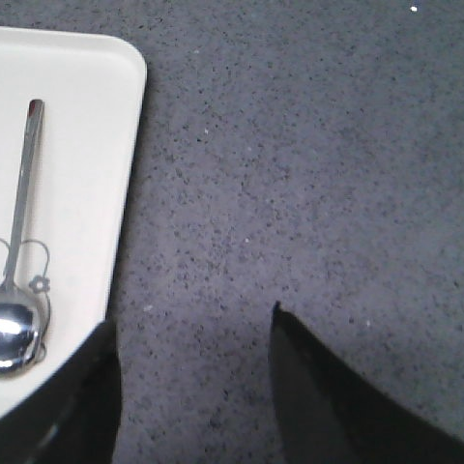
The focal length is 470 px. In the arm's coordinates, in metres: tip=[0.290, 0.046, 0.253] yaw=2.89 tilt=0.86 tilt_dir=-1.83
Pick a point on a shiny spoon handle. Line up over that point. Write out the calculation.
Shiny spoon handle: pixel (36, 108)
Going straight down, the gripper lands at: (199, 421)
Error right in the image ≈ -0.105 m
Error up in the image ≈ 0.195 m
Image right, in the arm's axes = (cos(yaw), sin(yaw)) = (cos(2.89), sin(2.89)) = (-0.969, 0.249)
Image up, in the arm's axes = (-sin(yaw), cos(yaw)) = (-0.249, -0.969)
Move = error right * image right + error up * image up = -0.105 * (-0.969, 0.249) + 0.195 * (-0.249, -0.969) = (0.053, -0.215) m
Goal = tip + move = (0.290, 0.046) + (0.053, -0.215) = (0.343, -0.169) m
Length of the move = sqrt(0.053^2 + (-0.215)^2) = 0.221 m
Lined up before moving (within 0.02 m)? 0.221 >= 0.02, so no
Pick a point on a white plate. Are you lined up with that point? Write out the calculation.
White plate: pixel (89, 77)
Going straight down, the gripper lands at: (199, 421)
Error right in the image ≈ -0.071 m
Error up in the image ≈ 0.224 m
Image right, in the arm's axes = (cos(yaw), sin(yaw)) = (cos(2.89), sin(2.89)) = (-0.969, 0.249)
Image up, in the arm's axes = (-sin(yaw), cos(yaw)) = (-0.249, -0.969)
Move = error right * image right + error up * image up = -0.071 * (-0.969, 0.249) + 0.224 * (-0.249, -0.969) = (0.013, -0.235) m
Goal = tip + move = (0.290, 0.046) + (0.013, -0.235) = (0.303, -0.189) m
Length of the move = sqrt(0.013^2 + (-0.235)^2) = 0.235 m
Lined up (within 0.02 m)? 0.235 >= 0.02, so no
